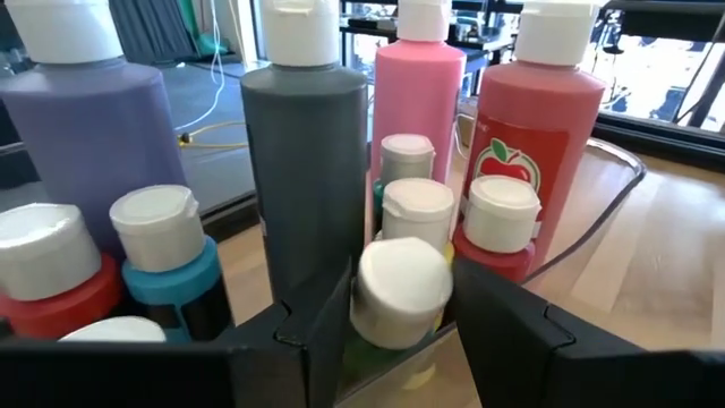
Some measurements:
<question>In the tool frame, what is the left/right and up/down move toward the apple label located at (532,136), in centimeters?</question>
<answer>right 5.7 centimeters, up 3.2 centimeters</answer>
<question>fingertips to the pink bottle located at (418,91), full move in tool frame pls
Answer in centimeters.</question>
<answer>right 1.6 centimeters, up 4.7 centimeters, forward 9.9 centimeters</answer>
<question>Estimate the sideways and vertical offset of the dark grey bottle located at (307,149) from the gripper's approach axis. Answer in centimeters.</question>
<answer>left 3.1 centimeters, up 3.0 centimeters</answer>
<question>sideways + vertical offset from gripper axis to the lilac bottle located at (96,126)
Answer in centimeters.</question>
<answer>left 10.1 centimeters, up 3.9 centimeters</answer>
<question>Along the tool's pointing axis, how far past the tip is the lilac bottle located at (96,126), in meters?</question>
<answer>0.028 meters</answer>
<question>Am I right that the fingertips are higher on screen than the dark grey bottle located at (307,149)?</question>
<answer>no</answer>
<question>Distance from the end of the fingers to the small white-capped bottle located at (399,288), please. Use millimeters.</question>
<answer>15 millimeters</answer>
